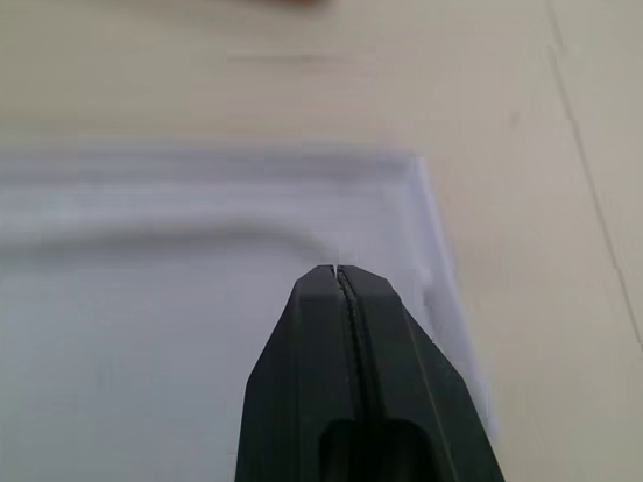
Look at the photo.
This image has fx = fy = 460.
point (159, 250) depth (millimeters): 111
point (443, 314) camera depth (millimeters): 146
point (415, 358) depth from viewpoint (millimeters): 67
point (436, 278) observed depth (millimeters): 149
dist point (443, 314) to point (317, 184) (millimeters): 57
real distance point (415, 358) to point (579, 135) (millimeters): 194
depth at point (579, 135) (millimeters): 217
